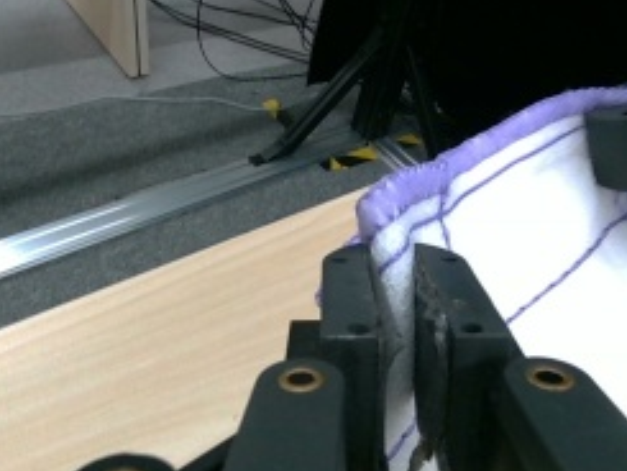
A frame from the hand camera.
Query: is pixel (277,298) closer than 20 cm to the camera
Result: no
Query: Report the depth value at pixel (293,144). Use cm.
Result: approximately 137.7 cm
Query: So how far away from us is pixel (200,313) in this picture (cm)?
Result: approximately 34.6 cm
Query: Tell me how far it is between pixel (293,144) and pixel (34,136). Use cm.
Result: approximately 59.3 cm
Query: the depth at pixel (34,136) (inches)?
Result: approximately 51.8 in
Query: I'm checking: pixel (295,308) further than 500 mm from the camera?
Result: no
